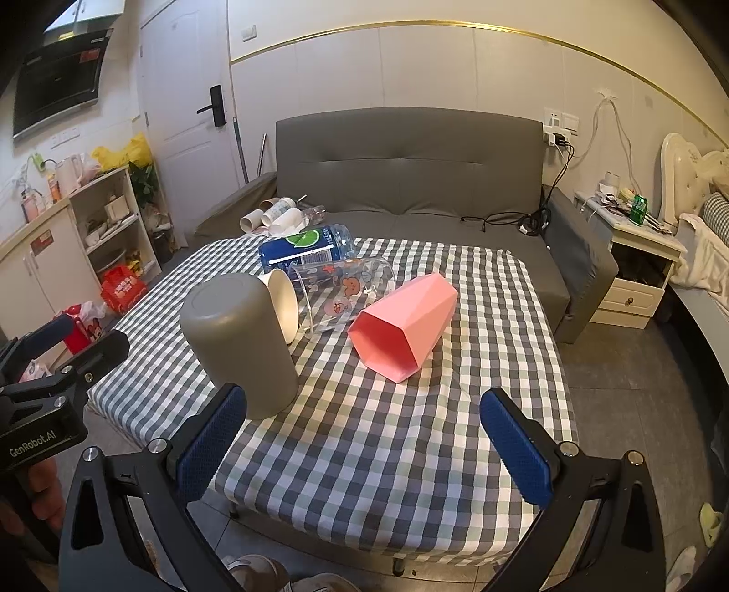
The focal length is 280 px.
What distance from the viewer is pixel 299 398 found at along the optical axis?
0.726 feet

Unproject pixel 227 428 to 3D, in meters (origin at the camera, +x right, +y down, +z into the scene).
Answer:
(-0.047, 0.042, 0.082)

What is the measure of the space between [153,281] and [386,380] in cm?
194.4

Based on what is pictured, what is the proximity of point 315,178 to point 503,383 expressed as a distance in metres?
1.165

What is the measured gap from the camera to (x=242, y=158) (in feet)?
3.792

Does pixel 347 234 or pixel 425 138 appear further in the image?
pixel 425 138

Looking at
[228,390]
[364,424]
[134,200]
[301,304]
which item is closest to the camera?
[228,390]

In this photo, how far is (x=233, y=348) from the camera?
161 mm

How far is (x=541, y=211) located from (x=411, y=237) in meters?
0.566

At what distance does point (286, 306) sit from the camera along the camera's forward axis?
279 millimetres

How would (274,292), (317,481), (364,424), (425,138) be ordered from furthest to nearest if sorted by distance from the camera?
(425,138) > (274,292) > (364,424) > (317,481)

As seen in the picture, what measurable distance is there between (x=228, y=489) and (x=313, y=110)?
138.2cm

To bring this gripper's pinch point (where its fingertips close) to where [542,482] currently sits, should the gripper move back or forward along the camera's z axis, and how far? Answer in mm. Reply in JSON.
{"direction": "back", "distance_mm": 76}

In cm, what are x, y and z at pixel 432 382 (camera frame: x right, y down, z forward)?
(5.6, 6.4, 22.5)

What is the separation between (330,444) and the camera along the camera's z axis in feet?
0.615

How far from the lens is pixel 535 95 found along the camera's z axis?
748 mm

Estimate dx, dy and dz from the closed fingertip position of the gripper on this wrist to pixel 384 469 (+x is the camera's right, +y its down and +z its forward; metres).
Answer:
(0.013, 0.076, 0.041)

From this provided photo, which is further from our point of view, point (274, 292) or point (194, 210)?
point (194, 210)

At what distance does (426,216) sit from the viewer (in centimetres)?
104.8

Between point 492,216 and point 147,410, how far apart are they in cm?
115.6

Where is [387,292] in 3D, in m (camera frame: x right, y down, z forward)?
(0.022, -0.013, 0.270)

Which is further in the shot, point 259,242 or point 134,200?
point 134,200

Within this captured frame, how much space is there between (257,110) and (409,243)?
1.284 metres

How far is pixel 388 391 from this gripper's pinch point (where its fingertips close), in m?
0.102

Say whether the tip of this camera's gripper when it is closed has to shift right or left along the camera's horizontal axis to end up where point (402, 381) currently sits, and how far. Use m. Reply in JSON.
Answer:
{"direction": "right", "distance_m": 0.031}

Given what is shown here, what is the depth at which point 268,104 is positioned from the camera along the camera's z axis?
1071 millimetres

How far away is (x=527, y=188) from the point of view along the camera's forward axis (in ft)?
2.960
